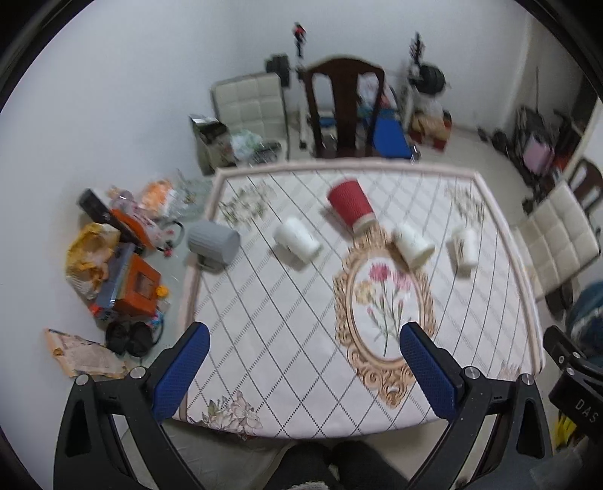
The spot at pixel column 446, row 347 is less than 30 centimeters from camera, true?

nope

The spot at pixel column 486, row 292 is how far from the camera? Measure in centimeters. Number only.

42.7

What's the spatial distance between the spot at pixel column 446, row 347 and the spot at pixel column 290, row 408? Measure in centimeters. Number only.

33.3

